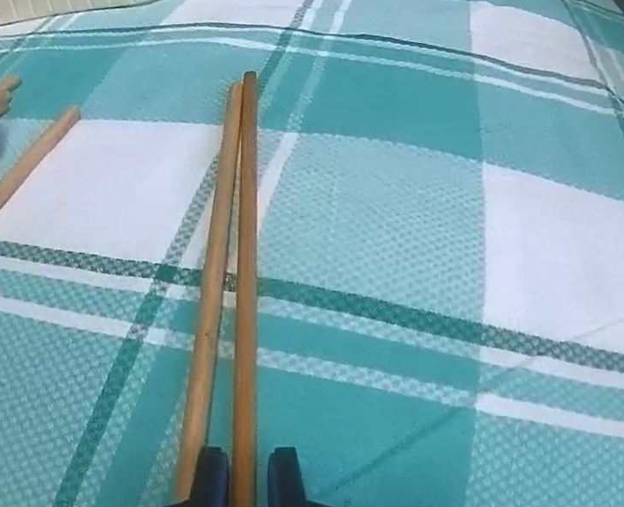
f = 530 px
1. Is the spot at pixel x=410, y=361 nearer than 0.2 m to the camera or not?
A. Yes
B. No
A
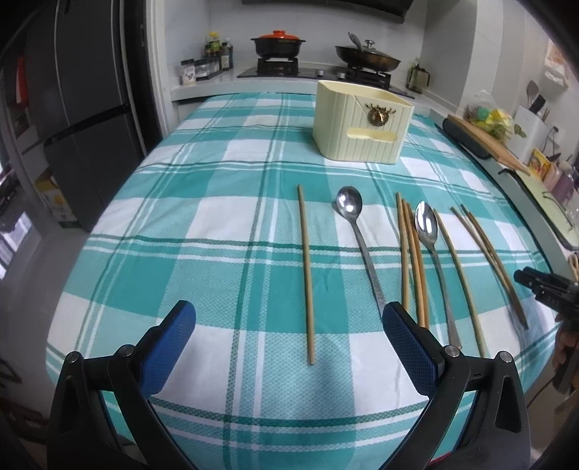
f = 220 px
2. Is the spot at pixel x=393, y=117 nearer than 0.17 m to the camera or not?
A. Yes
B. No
B
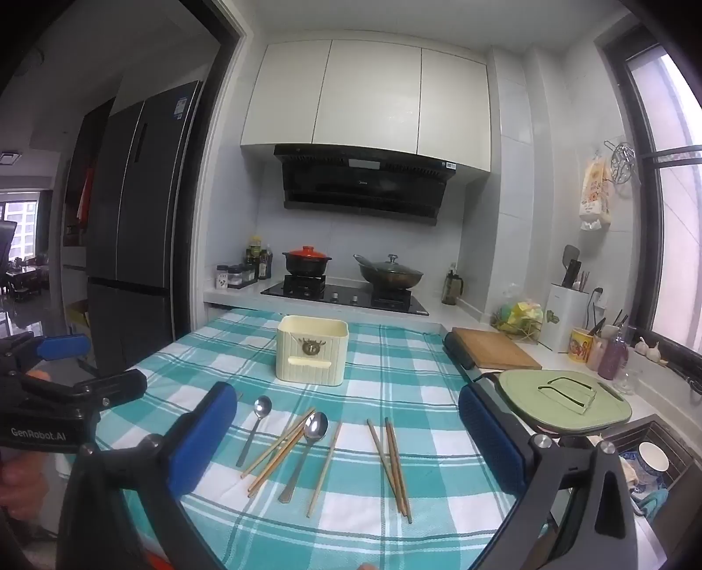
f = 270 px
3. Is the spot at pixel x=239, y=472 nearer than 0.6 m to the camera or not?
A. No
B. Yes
B
